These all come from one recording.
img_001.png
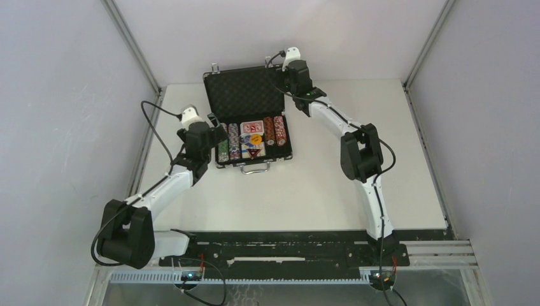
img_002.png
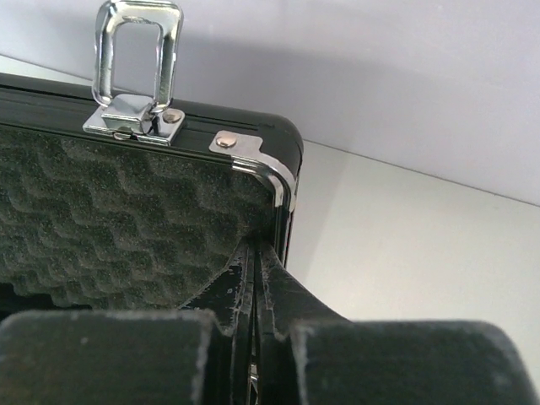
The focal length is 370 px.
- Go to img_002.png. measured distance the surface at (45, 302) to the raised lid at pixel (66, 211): 15 centimetres
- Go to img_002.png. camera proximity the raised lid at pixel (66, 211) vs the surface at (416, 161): The raised lid at pixel (66, 211)
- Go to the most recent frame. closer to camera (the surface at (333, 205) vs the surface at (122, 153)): The surface at (122, 153)
